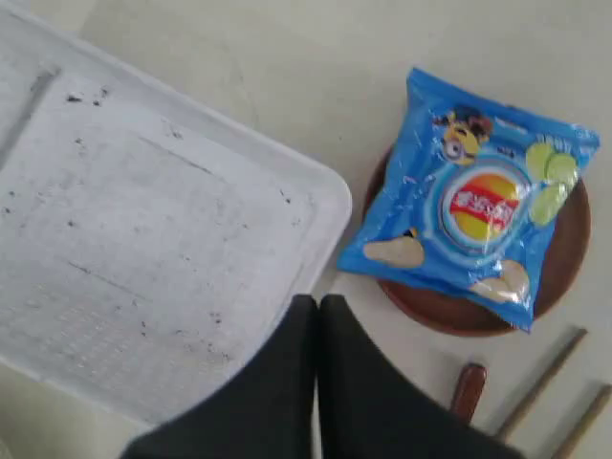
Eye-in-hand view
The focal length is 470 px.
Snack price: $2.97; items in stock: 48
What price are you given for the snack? $2.97
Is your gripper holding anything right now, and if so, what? No, I don't appear to be holding anything.
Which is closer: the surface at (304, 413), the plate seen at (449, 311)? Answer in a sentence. The surface at (304, 413) is closer.
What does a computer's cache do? It keeps frequently used data close at hand so it can be accessed faster.
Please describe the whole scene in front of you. I'm looking down at a pale surface with a large white tray on the left and a blue snack packet resting on a round brown dish on the right. Some stick-like handles lie in the lower right, one dark reddish-brown and two lighter brown. My black gripper reaches in from the bottom edge.
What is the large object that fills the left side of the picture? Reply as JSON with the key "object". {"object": "white tray"}
